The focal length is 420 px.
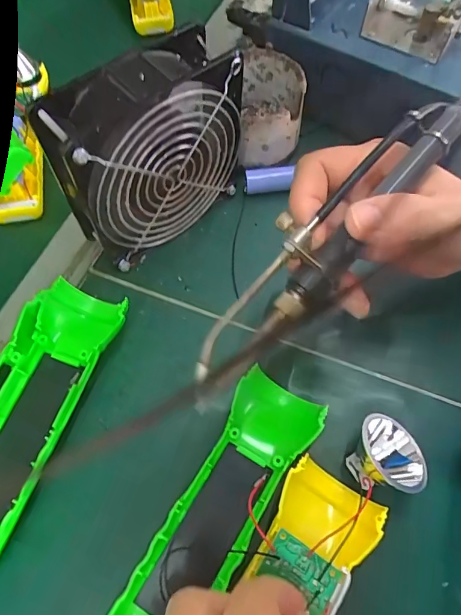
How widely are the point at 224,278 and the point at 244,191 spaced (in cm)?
8.0

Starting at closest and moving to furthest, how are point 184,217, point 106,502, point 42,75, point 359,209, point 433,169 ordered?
point 359,209
point 433,169
point 106,502
point 184,217
point 42,75

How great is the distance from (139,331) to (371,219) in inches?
6.71

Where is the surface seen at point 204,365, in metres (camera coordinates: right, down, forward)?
(-0.011, 0.026, 0.188)

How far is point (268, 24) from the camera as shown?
33.7 centimetres

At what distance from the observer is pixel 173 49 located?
249 mm

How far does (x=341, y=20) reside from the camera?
1.065ft

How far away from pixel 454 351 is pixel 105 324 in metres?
0.232

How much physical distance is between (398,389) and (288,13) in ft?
0.952

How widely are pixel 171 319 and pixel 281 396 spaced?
0.091 metres

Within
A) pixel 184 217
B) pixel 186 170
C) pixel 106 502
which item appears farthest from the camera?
pixel 184 217

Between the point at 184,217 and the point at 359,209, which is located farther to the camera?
the point at 184,217

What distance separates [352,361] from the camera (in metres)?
0.280

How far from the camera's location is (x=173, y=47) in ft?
0.817

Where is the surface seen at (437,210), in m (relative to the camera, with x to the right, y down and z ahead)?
(0.093, -0.044, 0.190)

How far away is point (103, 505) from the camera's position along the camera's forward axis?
245 mm

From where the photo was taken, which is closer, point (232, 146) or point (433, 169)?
point (433, 169)

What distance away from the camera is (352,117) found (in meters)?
0.359

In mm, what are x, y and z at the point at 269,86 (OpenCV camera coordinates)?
(33, -189, 361)

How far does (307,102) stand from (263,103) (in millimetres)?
39

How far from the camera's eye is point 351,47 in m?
0.314

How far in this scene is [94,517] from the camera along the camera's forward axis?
0.242 metres

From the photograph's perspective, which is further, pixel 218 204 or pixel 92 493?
pixel 218 204
